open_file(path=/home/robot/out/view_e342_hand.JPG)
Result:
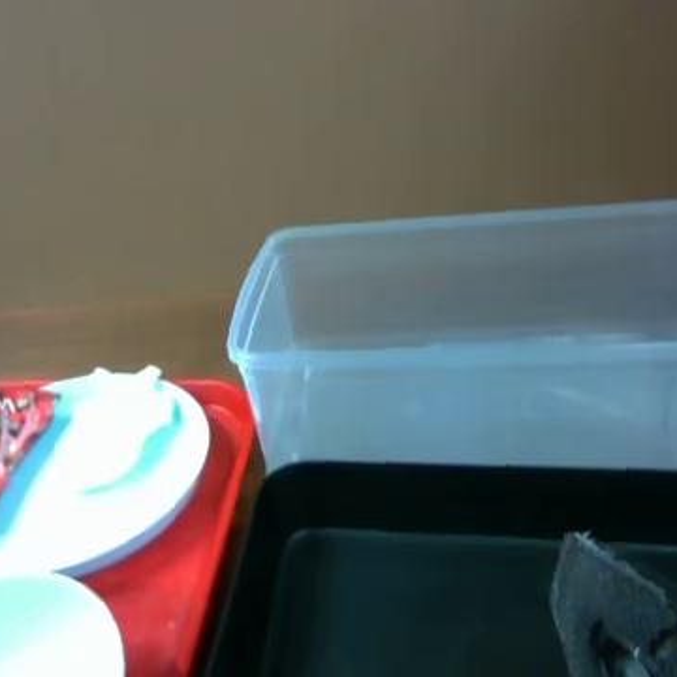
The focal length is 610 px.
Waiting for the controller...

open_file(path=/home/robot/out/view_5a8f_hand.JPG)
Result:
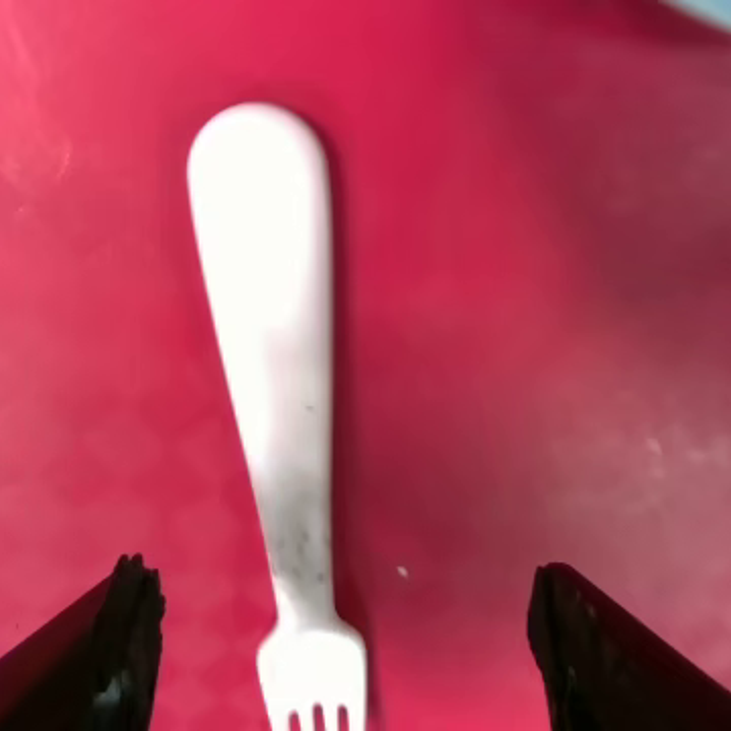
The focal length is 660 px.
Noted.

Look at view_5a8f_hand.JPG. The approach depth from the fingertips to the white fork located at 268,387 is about 36 mm.
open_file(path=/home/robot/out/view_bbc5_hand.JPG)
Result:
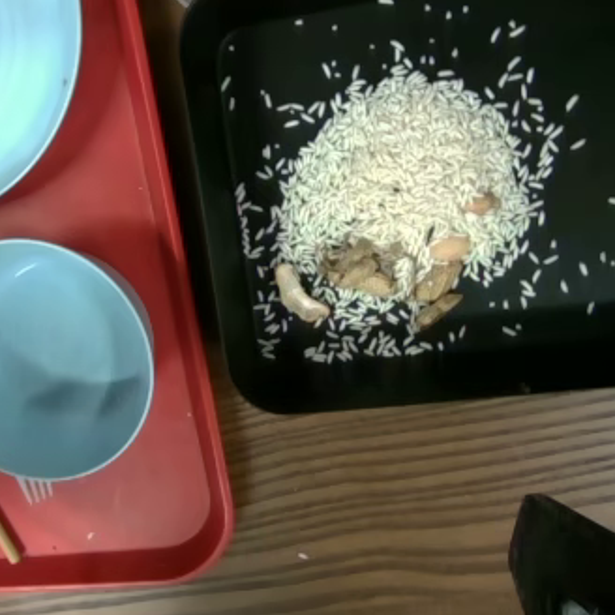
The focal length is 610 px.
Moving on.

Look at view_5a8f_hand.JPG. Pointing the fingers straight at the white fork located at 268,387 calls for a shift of 14 mm left and 16 mm up.
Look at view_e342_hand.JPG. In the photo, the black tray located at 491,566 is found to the right of the gripper.
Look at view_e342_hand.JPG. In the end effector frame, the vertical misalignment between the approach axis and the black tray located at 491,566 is 151 mm down.
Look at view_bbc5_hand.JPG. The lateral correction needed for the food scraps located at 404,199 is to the right.
